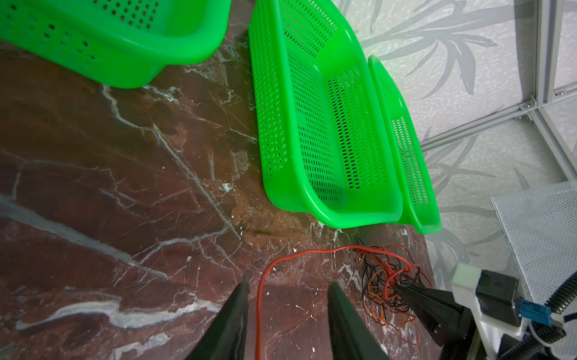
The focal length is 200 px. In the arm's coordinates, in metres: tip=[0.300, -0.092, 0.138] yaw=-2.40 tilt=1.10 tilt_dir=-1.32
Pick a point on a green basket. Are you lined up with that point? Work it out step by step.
Green basket: pixel (329, 175)
Where the gripper would land if lowered vertically: (186, 289)
Error right in the picture ≈ 0.219 m
Error up in the picture ≈ 0.172 m
Picture right, in the arm's axes = (cos(yaw), sin(yaw)) = (cos(-2.40), sin(-2.40)) = (-0.737, -0.675)
Picture up, in the arm's axes = (-sin(yaw), cos(yaw)) = (0.675, -0.737)
Move = error right · picture right + error up · picture up = 0.219 · (-0.737, -0.675) + 0.172 · (0.675, -0.737) = (-0.045, -0.275) m
Target = tip + move = (0.300, -0.092) + (-0.045, -0.275) = (0.255, -0.367) m
Distance to move = √((-0.045)² + (-0.275)²) = 0.279 m
Lined up (within 0.02 m)? 0.279 ≥ 0.02, so no
